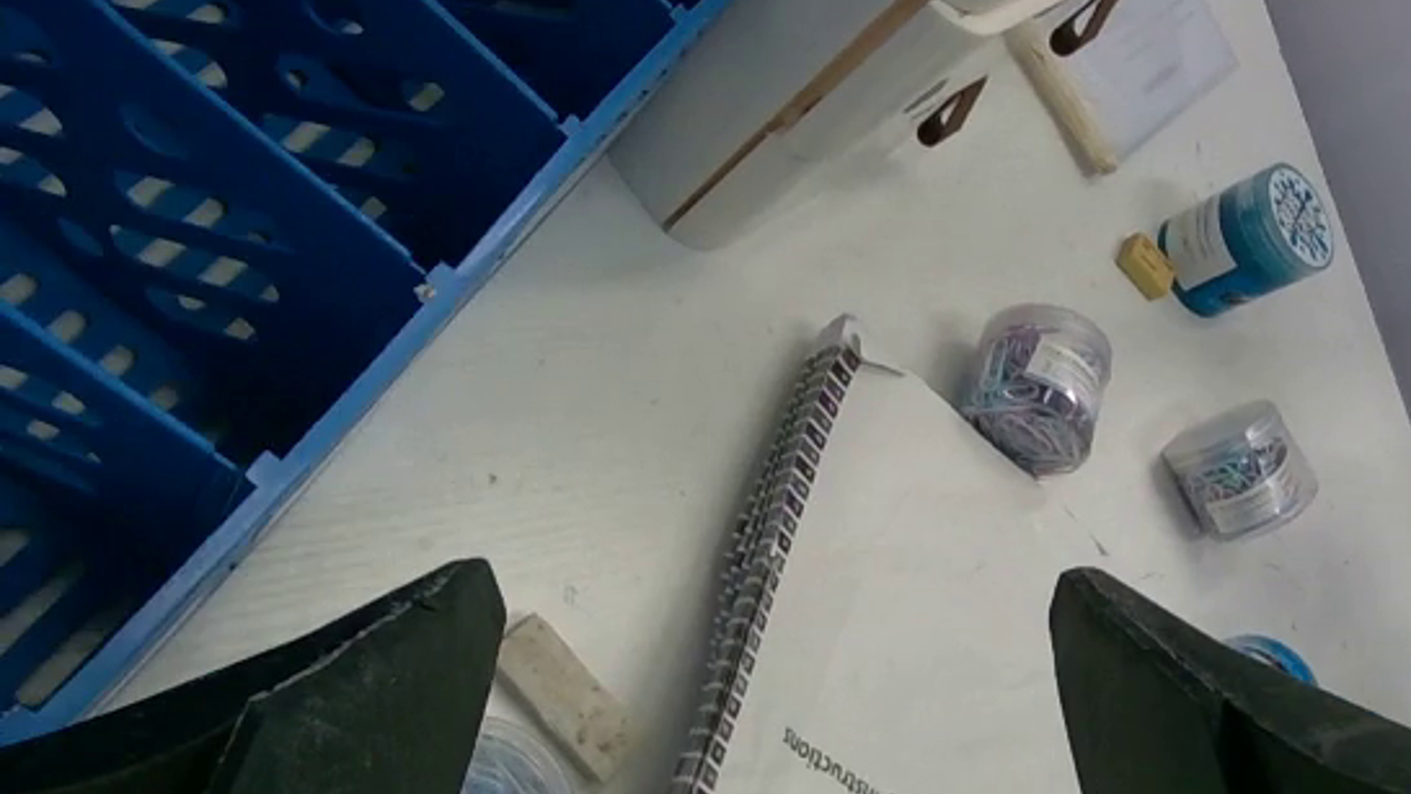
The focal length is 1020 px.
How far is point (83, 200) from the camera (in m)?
0.231
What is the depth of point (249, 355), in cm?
25.9
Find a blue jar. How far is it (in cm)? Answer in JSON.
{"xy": [1254, 236], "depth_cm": 54.0}
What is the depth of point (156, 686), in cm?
26.1
